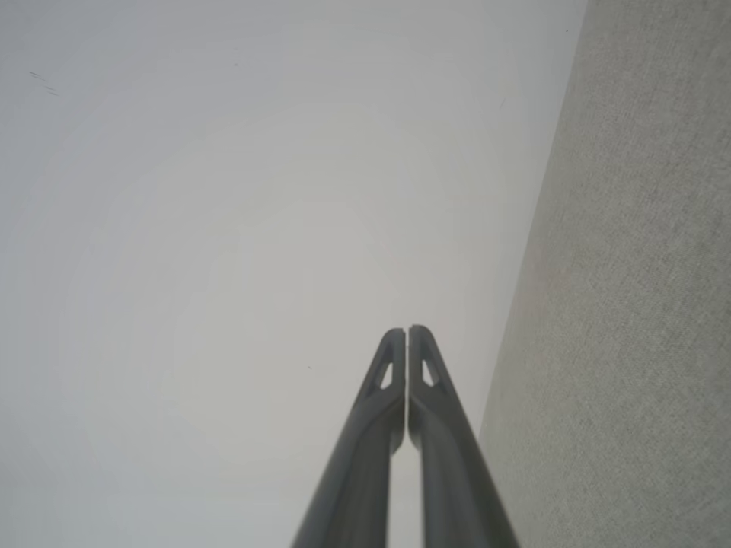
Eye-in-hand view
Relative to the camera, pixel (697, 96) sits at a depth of 6.0 inches.
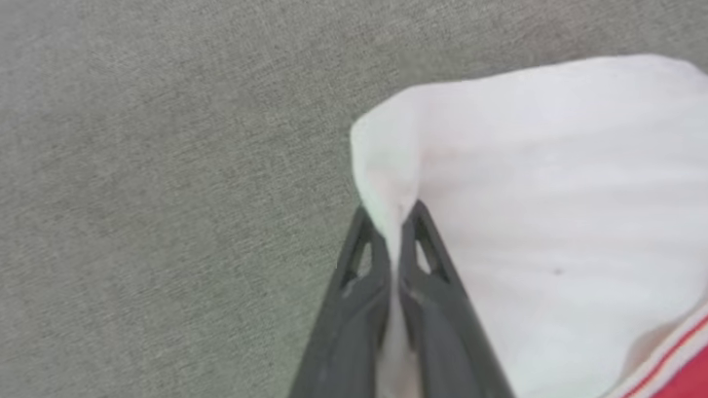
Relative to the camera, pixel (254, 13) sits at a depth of 7.5 inches.
